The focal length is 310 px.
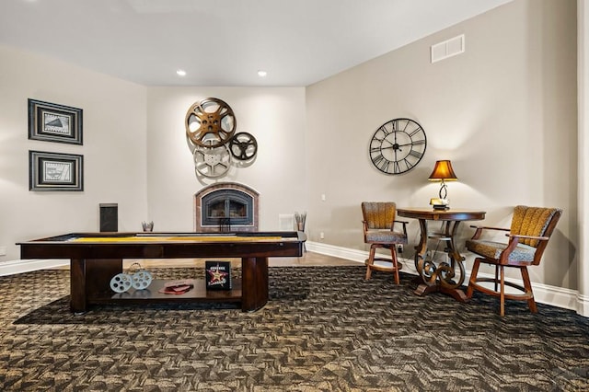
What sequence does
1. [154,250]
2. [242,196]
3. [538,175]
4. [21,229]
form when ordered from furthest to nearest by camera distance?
[242,196], [21,229], [538,175], [154,250]

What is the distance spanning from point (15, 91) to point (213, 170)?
3.05m

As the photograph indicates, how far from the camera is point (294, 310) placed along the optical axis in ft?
9.52

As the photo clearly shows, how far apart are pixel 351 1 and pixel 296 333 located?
343 centimetres

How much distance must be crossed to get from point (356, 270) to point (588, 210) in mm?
2567

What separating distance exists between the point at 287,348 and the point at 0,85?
207 inches

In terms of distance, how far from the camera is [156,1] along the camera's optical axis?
3334 millimetres

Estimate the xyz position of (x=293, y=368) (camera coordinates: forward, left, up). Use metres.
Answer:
(1.95, 0.01, -1.10)

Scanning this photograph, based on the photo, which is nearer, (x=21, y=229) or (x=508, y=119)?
(x=508, y=119)

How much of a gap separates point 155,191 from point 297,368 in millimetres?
5014

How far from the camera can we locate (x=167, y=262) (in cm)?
501

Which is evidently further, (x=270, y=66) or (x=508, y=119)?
(x=270, y=66)

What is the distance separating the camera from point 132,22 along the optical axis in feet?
12.3

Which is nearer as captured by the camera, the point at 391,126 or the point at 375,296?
the point at 375,296

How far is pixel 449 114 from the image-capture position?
13.0 ft

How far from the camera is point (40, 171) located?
15.1ft

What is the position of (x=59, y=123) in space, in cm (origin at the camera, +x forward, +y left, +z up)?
(481, 370, 114)

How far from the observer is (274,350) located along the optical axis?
2.17 metres

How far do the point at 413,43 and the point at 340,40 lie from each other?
1.04 m

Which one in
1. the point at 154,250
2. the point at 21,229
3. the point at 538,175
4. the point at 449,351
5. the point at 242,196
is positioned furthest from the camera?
the point at 242,196

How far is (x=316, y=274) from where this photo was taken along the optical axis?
4176 mm

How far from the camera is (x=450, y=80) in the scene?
394cm

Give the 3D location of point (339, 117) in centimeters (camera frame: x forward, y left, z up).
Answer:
(539, -79, 139)
